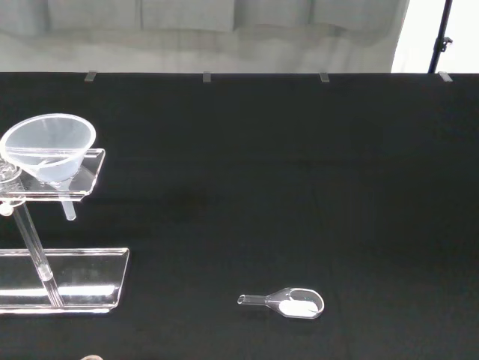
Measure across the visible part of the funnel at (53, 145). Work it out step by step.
Physical span: about 8.1 cm
Edge pixels: (16, 124), (82, 161)
Span in pixels = sqrt((82 - 16)^2 + (161 - 124)^2) = 76 px
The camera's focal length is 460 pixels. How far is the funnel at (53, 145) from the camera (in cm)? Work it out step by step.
Depth = focal length * physical span / span in pixels = 460 * 8.1 / 76 = 49.0 cm
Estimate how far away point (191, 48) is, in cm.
130.1
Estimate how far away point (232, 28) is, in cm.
124.4
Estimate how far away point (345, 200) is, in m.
0.734
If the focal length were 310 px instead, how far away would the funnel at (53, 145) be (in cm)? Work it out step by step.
Depth = focal length * physical span / span in pixels = 310 * 8.1 / 76 = 33.0 cm
